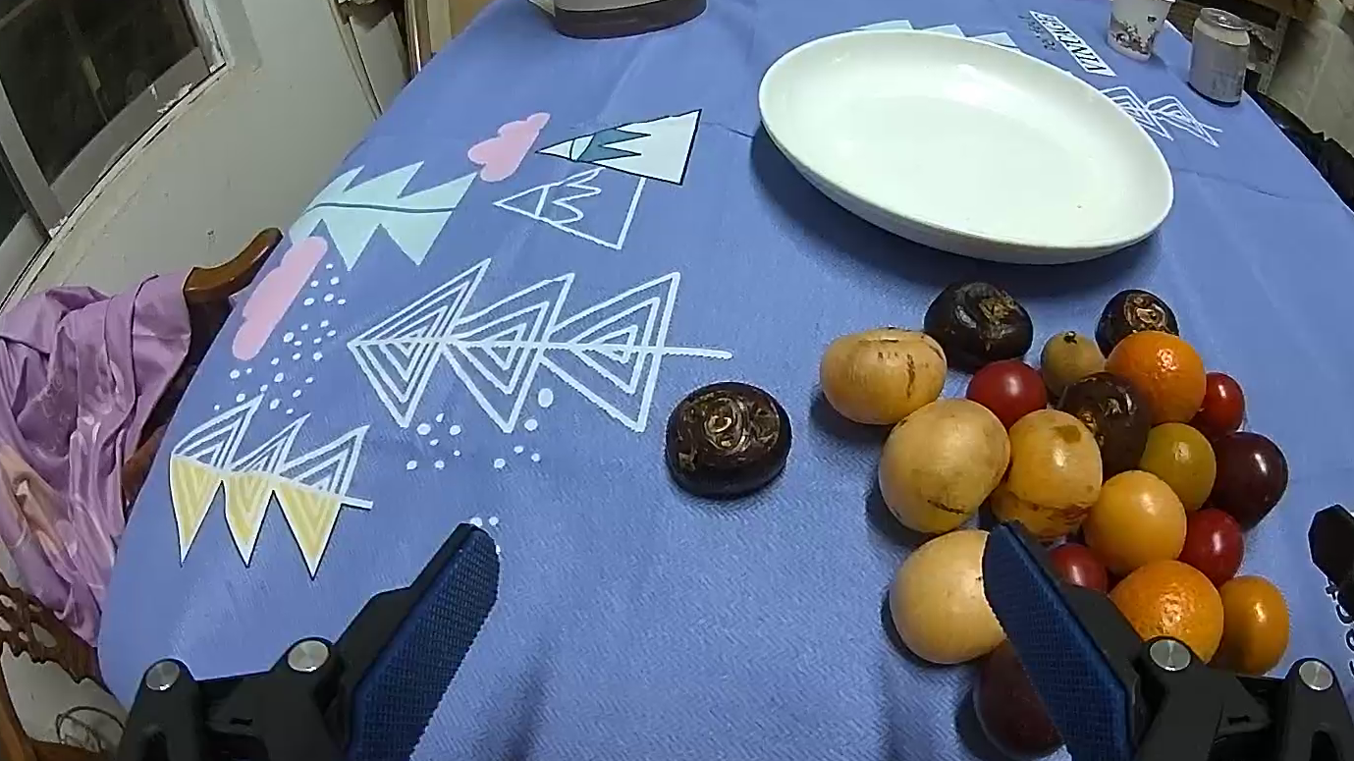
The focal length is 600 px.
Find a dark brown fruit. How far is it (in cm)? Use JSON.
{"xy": [726, 444], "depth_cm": 20.2}
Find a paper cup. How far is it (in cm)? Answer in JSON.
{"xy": [1140, 10], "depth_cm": 44.7}
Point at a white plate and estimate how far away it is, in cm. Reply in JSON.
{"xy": [971, 147], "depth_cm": 34.3}
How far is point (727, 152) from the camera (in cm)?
35.3
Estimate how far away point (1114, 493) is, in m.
0.169
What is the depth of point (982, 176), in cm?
32.4
